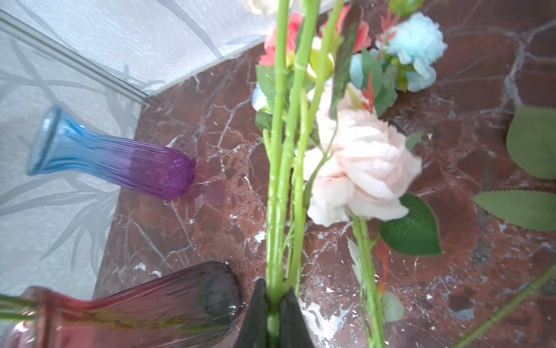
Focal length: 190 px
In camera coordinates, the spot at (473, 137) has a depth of 8.0 in.
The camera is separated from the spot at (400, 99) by 9.8 in.
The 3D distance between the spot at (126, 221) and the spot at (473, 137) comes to 28.3 in.
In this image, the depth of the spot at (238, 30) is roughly 17.6 in.
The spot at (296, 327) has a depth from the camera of 2.5 in.
